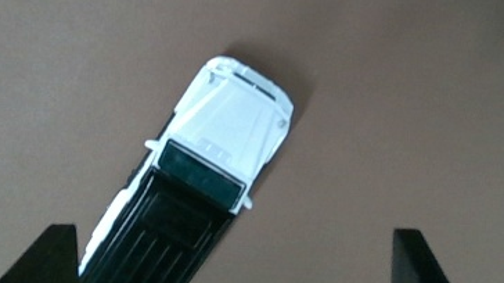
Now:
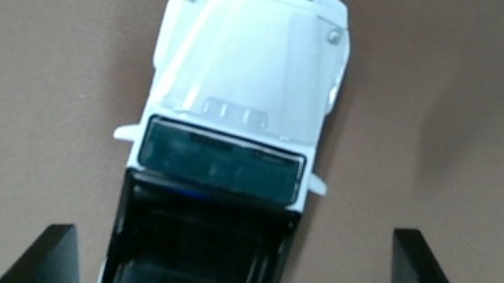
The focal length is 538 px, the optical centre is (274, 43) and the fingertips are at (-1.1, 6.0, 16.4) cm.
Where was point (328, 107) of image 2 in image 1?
[267, 159]
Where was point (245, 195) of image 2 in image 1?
[209, 197]
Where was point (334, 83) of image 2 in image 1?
[274, 148]
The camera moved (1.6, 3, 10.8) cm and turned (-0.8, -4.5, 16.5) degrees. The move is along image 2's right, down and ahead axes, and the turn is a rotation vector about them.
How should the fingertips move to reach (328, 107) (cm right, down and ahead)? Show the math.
In image 1: (267, 159)
Lens distortion: small
With the camera's turn undone = (267, 159) rotated by (0.8, 4.5, -16.5) degrees = (341, 143)
Parallax in y = 143 - 107 = 36 px
Pixels from centre = 143 - 43 = 100 px
Depth = (focal length * move down - pixels from centre * move ahead) / parallax = (538 * 3 - 100 * 10.8) / 36 = (1614 - 1080) / 36 = 534 / 36 = 14.8 cm
Right of the camera = (x - centre x) * depth / focal length = (328 - 274) * 14.8 / 538 = 1.5 cm
Down from the camera = (y - centre y) * depth / focal length = (107 - 43) * 14.8 / 538 = 1.8 cm
Offset = (right, down, depth) - fingertips = (1.5, 1.8, 14.8) - (-1.1, 6.0, 16.4) = (2.6, -4.2, -1.6) cm
Would closing now pinch that exact spot? no
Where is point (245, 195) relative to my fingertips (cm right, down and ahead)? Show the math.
In image 1: (209, 197)
Lens distortion: small
With the camera's turn undone = (209, 197) rotated by (0.8, 4.5, -16.5) degrees = (296, 195)
Parallax in x = 296 - 245 = 51 px
Pixels from centre = 296 - 274 = 22 px
Depth = (focal length * move right - pixels from centre * move ahead) / parallax = (538 * 1.6 - 22 * 10.8) / 51 = (860.8 - 237.6) / 51 = 623.2 / 51 = 12.2 cm
Right of the camera = (x - centre x) * depth / focal length = (245 - 274) * 12.2 / 538 = -0.7 cm
Down from the camera = (y - centre y) * depth / focal length = (195 - 43) * 12.2 / 538 = 3.4 cm
Offset = (right, down, depth) - fingertips = (-0.7, 3.4, 12.2) - (-1.1, 6.0, 16.4) = (0.4, -2.6, -4.2) cm
Would closing now pinch that exact spot? no
